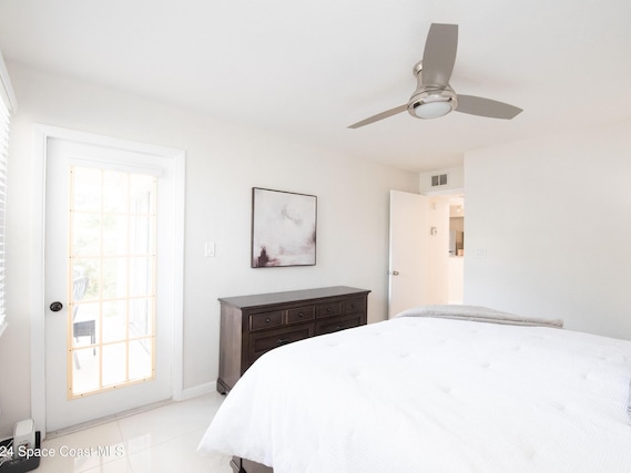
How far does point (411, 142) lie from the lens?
3.22 m

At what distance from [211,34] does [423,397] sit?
76.8 inches

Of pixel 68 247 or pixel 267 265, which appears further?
pixel 267 265

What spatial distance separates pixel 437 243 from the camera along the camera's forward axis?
478cm

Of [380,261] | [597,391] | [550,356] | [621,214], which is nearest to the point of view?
[597,391]

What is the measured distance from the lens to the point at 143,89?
89.6 inches

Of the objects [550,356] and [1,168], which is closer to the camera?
[550,356]

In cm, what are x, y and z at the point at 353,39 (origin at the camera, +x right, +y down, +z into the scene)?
(20, -105, 164)

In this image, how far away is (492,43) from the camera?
1.62 meters

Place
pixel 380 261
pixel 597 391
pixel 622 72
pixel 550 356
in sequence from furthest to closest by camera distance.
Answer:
1. pixel 380 261
2. pixel 622 72
3. pixel 550 356
4. pixel 597 391

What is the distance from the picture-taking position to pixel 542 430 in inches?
33.1

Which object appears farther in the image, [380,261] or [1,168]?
[380,261]

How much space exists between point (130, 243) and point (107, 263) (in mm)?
205

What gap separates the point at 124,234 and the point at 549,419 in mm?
2677

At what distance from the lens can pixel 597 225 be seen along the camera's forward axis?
8.77 ft

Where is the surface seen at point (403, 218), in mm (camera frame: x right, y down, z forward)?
(1185, -238, 4129)

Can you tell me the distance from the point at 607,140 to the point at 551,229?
883 mm

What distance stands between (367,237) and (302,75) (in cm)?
233

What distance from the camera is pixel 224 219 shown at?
2.81m

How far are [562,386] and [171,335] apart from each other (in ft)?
8.41

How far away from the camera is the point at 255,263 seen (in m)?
2.96

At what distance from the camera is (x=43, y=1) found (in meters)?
1.48

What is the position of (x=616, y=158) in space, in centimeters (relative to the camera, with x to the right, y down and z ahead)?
(261, -67, 259)
